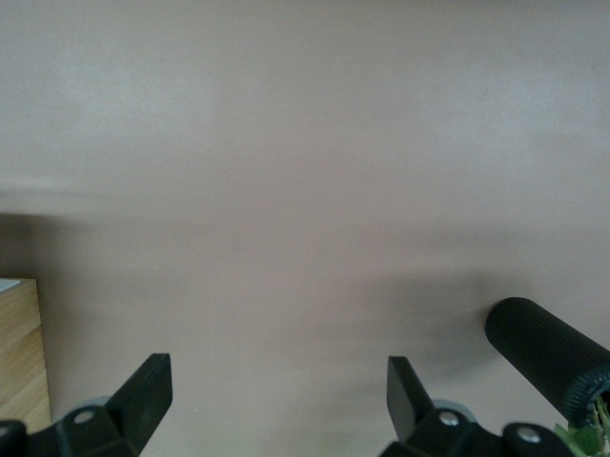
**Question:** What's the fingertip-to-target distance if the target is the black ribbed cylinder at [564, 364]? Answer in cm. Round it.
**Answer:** 42 centimetres

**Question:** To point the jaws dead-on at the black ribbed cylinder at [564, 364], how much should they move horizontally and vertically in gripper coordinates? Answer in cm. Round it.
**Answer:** 32 centimetres right, 13 centimetres down

